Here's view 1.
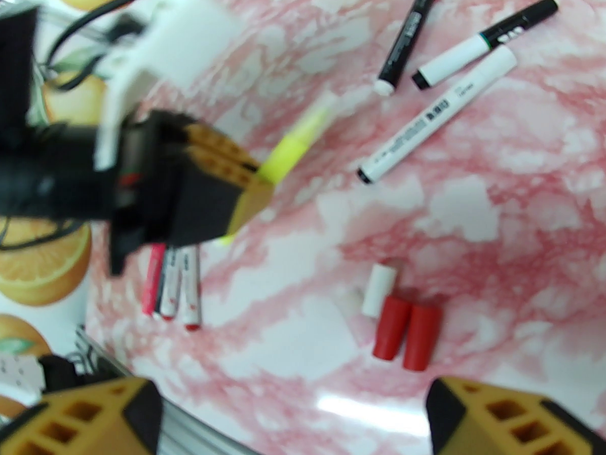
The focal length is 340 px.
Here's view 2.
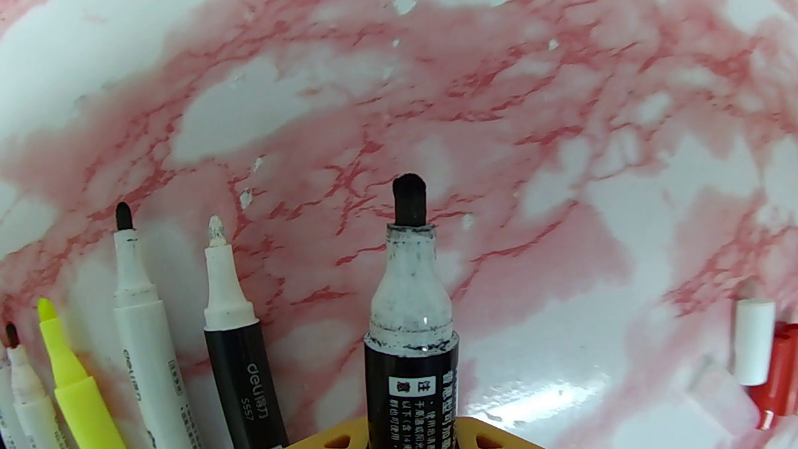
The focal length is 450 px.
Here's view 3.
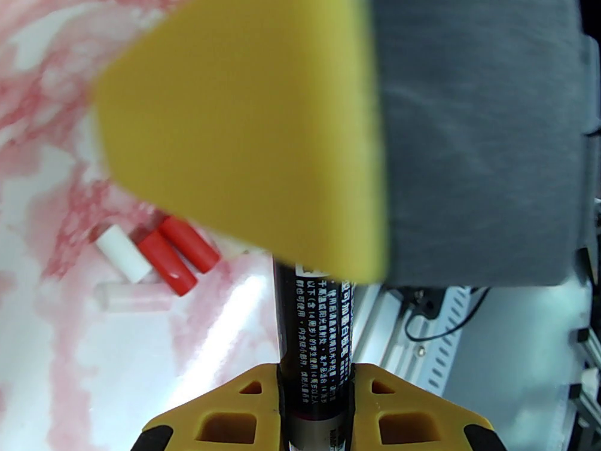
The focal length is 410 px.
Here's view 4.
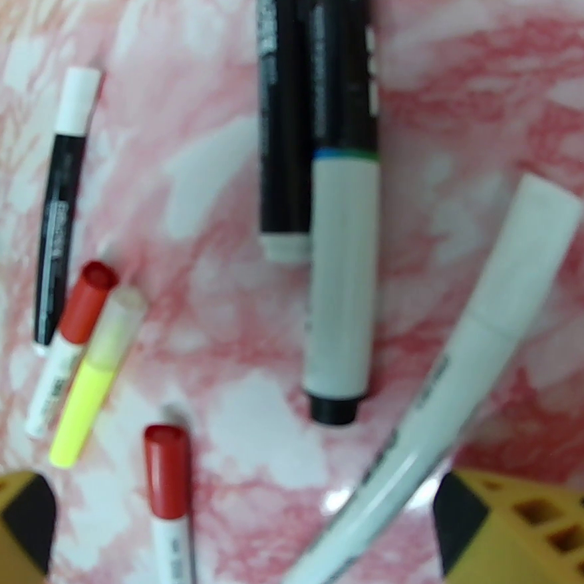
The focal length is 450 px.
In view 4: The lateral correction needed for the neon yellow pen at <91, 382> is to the left.
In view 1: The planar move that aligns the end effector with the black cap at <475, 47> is 121 mm right and 119 mm up.
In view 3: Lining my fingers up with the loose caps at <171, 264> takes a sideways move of 67 mm left.
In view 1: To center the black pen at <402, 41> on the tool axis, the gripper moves 80 mm right and 119 mm up.
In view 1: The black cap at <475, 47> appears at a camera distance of 176 mm.
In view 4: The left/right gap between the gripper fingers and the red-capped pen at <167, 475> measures 31 mm left.
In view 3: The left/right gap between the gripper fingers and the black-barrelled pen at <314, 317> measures 5 mm right.
